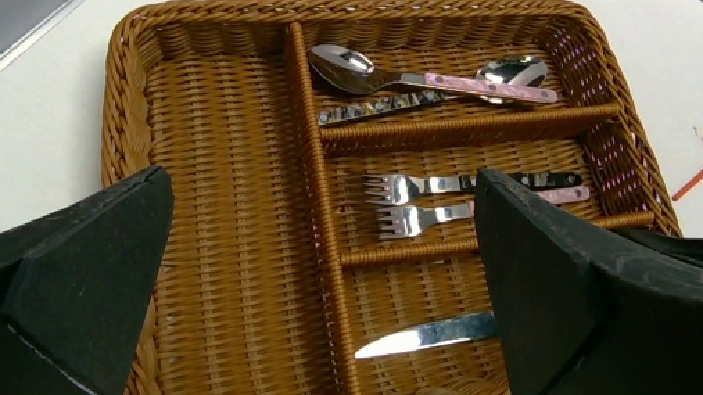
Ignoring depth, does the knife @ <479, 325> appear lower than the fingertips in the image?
yes
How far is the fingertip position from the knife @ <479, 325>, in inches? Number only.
11.7
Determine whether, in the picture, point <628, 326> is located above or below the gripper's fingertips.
below
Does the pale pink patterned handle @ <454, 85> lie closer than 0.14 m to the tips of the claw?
no
